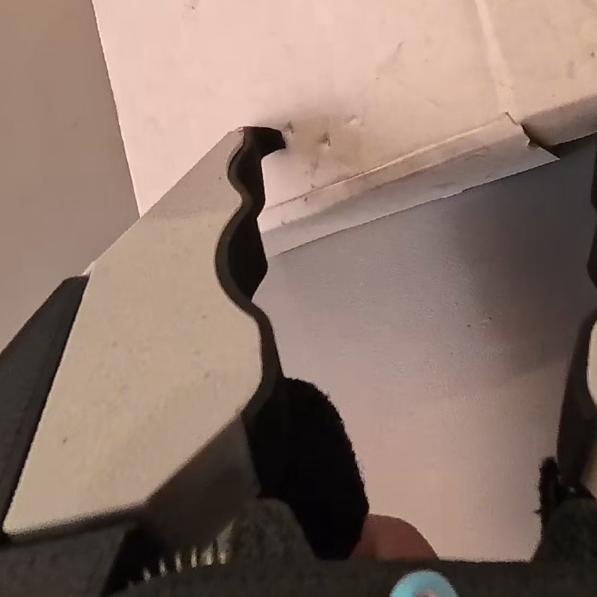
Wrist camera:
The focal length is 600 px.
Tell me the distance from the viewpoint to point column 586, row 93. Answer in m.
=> 0.108 metres.
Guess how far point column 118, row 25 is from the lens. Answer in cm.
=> Approximately 17.3 centimetres.
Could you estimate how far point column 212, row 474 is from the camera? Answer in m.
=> Roughly 0.074 metres from the viewpoint.
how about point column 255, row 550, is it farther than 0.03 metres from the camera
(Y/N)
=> Y
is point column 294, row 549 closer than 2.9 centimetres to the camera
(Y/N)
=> N
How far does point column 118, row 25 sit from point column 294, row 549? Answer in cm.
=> Looks like 15.6 centimetres.
